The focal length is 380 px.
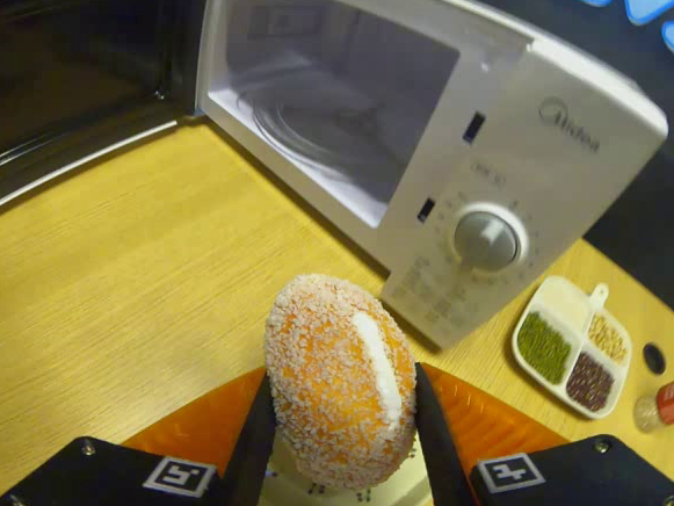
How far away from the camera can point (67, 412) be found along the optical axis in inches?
6.98

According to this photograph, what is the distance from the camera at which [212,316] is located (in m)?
0.256

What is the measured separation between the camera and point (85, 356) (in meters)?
0.207

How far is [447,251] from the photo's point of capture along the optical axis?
21.6 centimetres

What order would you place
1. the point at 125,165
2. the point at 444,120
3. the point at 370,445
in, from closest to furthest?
the point at 370,445 < the point at 444,120 < the point at 125,165

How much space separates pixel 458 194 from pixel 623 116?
0.101 metres

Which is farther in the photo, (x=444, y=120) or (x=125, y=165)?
(x=125, y=165)

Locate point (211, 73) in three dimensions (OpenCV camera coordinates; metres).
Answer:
(-0.134, -0.211, 0.332)

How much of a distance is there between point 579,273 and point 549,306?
0.383 ft

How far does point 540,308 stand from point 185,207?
0.352 meters

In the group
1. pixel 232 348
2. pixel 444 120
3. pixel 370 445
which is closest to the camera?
pixel 370 445

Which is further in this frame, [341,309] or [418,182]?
[418,182]

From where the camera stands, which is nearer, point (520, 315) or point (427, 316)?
point (427, 316)

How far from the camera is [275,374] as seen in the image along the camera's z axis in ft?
0.423

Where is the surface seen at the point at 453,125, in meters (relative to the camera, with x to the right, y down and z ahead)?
(0.067, -0.081, 0.193)

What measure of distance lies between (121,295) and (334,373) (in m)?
0.203

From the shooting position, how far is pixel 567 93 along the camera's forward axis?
4.79 inches

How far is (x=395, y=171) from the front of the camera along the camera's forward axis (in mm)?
339

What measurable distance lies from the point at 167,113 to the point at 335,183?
0.212 meters

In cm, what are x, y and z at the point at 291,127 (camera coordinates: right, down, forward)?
(-4.5, -14.0, 34.6)

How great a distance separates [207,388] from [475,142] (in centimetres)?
23.3

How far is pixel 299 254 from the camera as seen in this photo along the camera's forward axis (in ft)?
1.022

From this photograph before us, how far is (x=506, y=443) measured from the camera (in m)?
0.083
